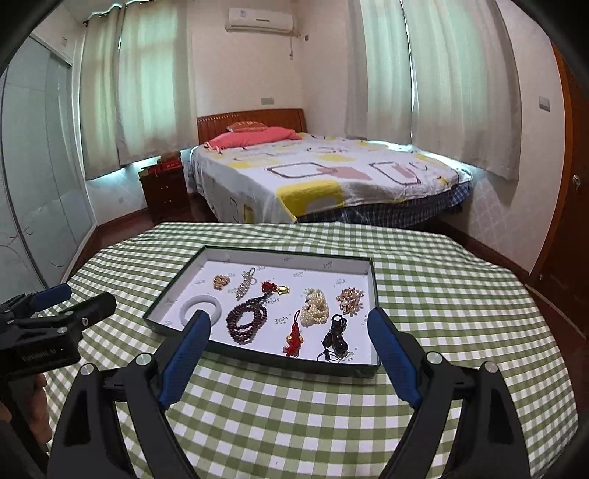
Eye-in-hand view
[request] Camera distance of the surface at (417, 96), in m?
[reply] ~1.169 meters
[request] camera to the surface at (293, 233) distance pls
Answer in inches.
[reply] ~22.3 inches
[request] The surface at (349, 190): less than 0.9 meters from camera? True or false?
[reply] true
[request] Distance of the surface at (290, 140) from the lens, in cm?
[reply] ~209.2 centimeters
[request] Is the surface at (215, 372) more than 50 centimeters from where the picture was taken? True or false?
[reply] false
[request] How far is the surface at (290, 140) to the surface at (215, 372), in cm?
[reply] ~225.9 centimeters
